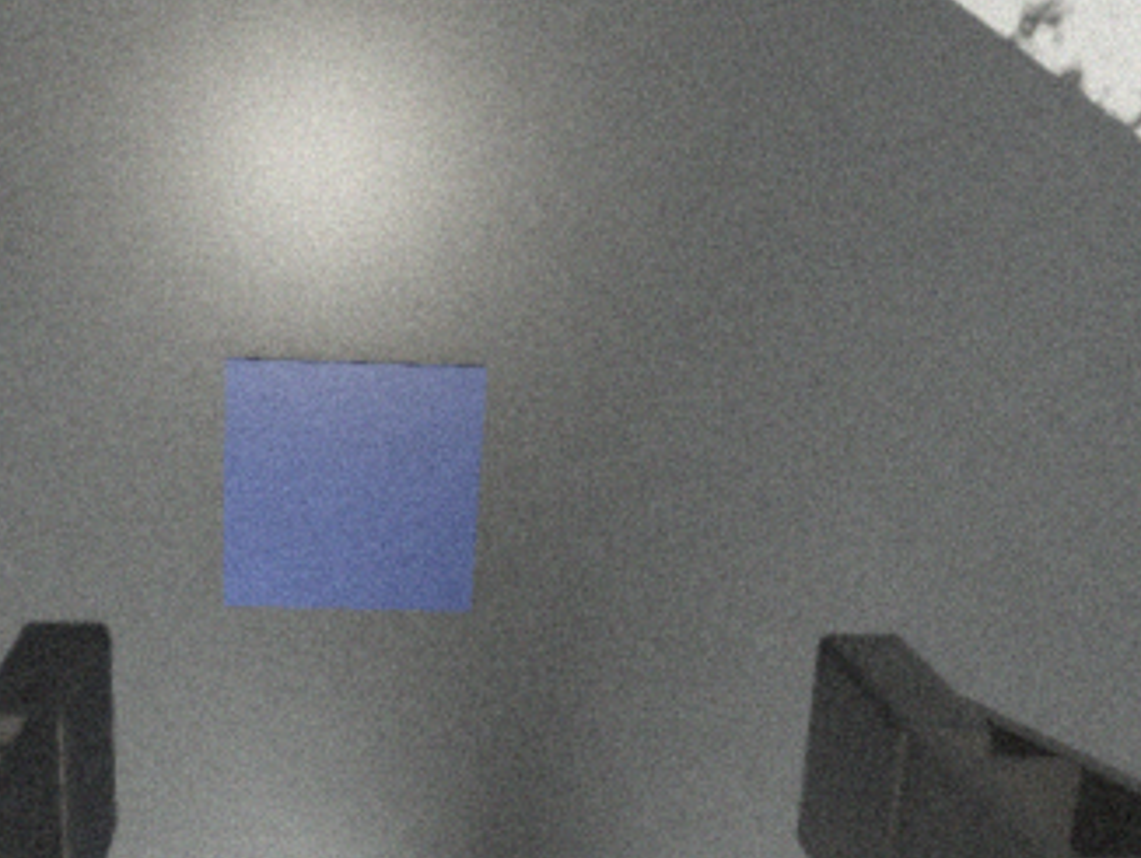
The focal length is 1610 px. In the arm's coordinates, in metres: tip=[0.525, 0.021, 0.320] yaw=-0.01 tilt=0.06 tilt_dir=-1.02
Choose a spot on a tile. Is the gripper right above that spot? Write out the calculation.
Tile: pixel (351, 485)
Where the gripper would land: (360, 264)
Offset right in the image ≈ -0.001 m
Offset up in the image ≈ -0.055 m
Image right, in the arm's axes = (cos(yaw), sin(yaw)) = (cos(-0.01), sin(-0.01)) = (1.000, -0.010)
Image up, in the arm's axes = (-sin(yaw), cos(yaw)) = (0.010, 1.000)
Move = offset right × image right + offset up × image up = -0.001 × (1.000, -0.010) + (-0.055) × (0.010, 1.000) = (-0.002, -0.055) m
Goal = tip + move = (0.525, 0.021) + (-0.002, -0.055) = (0.523, -0.034) m
Distance to move = √((-0.002)² + (-0.055)²) = 0.055 m
Lined up (within 0.02 m)? 0.055 ≥ 0.02, so no
